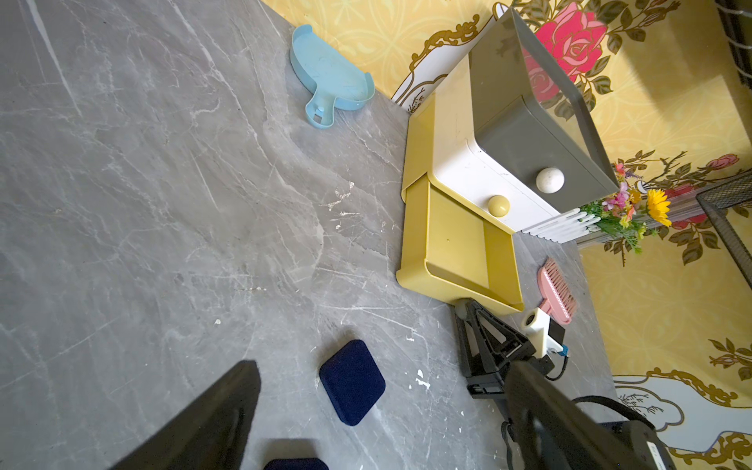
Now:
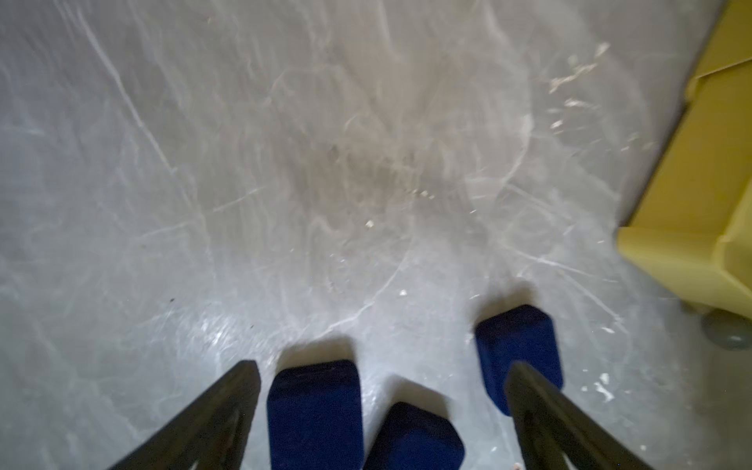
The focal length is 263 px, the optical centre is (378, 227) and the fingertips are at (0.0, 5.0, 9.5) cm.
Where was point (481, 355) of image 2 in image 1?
[328, 393]
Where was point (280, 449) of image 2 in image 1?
out of view
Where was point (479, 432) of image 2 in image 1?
[345, 458]
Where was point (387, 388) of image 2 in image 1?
[257, 455]
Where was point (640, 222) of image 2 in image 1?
[401, 267]
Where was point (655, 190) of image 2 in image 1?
[402, 248]
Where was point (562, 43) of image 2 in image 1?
[328, 185]
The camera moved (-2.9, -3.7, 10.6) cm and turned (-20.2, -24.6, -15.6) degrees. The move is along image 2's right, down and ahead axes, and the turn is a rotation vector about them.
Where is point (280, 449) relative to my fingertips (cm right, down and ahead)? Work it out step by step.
Match in image 1: out of view, so can't triangulate
Estimated depth ≈ 14.4 cm
Right of the camera ≈ -5.4 cm
Down from the camera ≈ 11.4 cm
Offset = (right, down, depth) - fingertips = (-5.4, 11.4, 14.4) - (0.0, 5.0, 9.5) = (-5.4, 6.4, 4.9) cm
Would the fingertips close on that exact spot? no
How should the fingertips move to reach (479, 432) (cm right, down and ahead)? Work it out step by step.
Match in image 1: (345, 458)
Lens distortion: small
With the camera's turn undone = (345, 458) rotated by (20.2, 24.6, 15.6) degrees = (416, 329)
Disparity in y = 329 - 432 = -103 px
Pixels from centre = 329 - 227 = 102 px
Depth = (focal length * move down - pixels from centre * move ahead) / disparity = (263 * (-3.7) - 102 * 10.6) / (-103) = (-973.1 - 1081.2) / (-103) = -2054.3 / (-103) = 19.9 cm
Right of the camera ≈ 7.6 cm
Down from the camera ≈ 14.5 cm
Offset = (right, down, depth) - fingertips = (7.6, 14.5, 19.9) - (0.0, 5.0, 9.5) = (7.6, 9.5, 10.4) cm
Would the fingertips close on that exact spot? no
